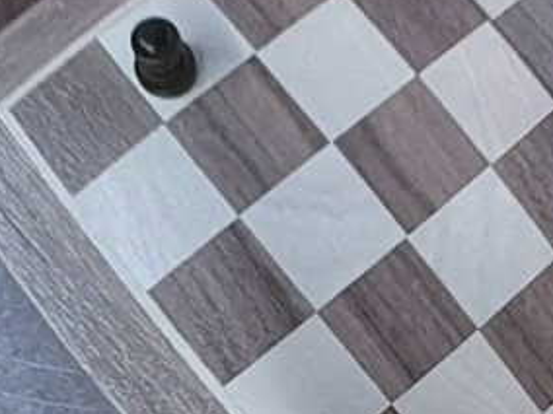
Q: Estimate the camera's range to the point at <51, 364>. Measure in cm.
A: 18.2 centimetres
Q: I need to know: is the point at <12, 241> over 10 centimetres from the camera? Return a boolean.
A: True
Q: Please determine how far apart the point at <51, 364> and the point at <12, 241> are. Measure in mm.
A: 42 millimetres
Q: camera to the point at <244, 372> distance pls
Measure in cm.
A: 16.0 centimetres
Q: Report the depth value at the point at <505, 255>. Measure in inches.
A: 6.5 inches
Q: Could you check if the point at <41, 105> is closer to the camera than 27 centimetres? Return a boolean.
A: True
